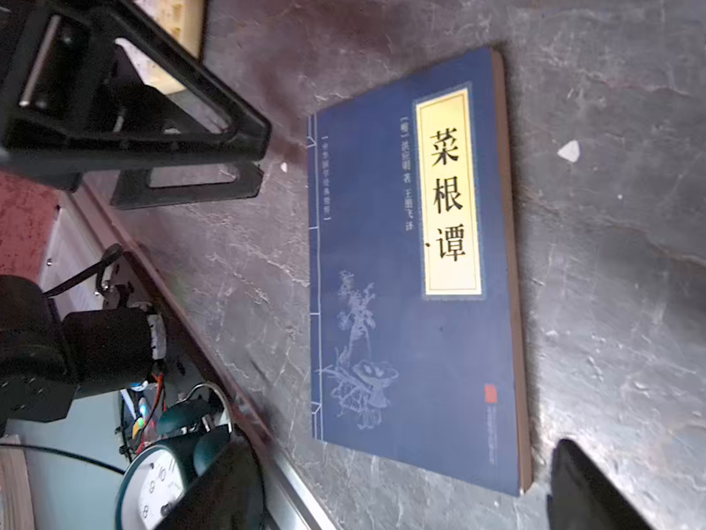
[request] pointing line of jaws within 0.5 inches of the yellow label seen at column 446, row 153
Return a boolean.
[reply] False
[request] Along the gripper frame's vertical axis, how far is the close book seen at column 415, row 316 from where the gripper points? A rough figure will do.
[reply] It's 2 inches down.
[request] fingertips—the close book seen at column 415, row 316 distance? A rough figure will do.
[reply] Estimated at 5 inches.
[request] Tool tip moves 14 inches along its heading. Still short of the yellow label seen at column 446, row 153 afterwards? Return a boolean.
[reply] False
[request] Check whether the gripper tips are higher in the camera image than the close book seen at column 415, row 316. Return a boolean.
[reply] False.
